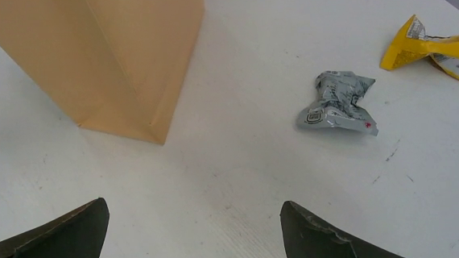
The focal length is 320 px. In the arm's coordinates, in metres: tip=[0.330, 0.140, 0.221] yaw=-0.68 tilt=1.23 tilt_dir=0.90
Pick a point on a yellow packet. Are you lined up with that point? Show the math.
Yellow packet: at (411, 45)
Where the gripper would land, going straight down: (204, 251)
Offset right in the image ≈ 0.244 m
Offset up in the image ≈ 0.232 m
Image right, in the arm's axes = (cos(yaw), sin(yaw)) = (cos(-0.68), sin(-0.68)) = (0.778, -0.629)
Image up, in the arm's axes = (-sin(yaw), cos(yaw)) = (0.629, 0.778)
Move = offset right * image right + offset up * image up = 0.244 * (0.778, -0.629) + 0.232 * (0.629, 0.778) = (0.336, 0.027) m
New position = tip + move = (0.330, 0.140) + (0.336, 0.027) = (0.666, 0.167) m
Distance to move = sqrt(0.336^2 + 0.027^2) = 0.337 m
Lined up (within 0.02 m)? 0.337 >= 0.02, so no
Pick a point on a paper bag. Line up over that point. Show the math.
Paper bag: at (104, 41)
Where the gripper would land, going straight down: (204, 251)
Offset right in the image ≈ -0.065 m
Offset up in the image ≈ 0.120 m
Image right, in the arm's axes = (cos(yaw), sin(yaw)) = (cos(-0.68), sin(-0.68)) = (0.778, -0.629)
Image up, in the arm's axes = (-sin(yaw), cos(yaw)) = (0.629, 0.778)
Move = offset right * image right + offset up * image up = -0.065 * (0.778, -0.629) + 0.120 * (0.629, 0.778) = (0.025, 0.134) m
New position = tip + move = (0.330, 0.140) + (0.025, 0.134) = (0.355, 0.274) m
Distance to move = sqrt(0.025^2 + 0.134^2) = 0.136 m
Lined up before the move (within 0.02 m)? 0.136 >= 0.02, so no
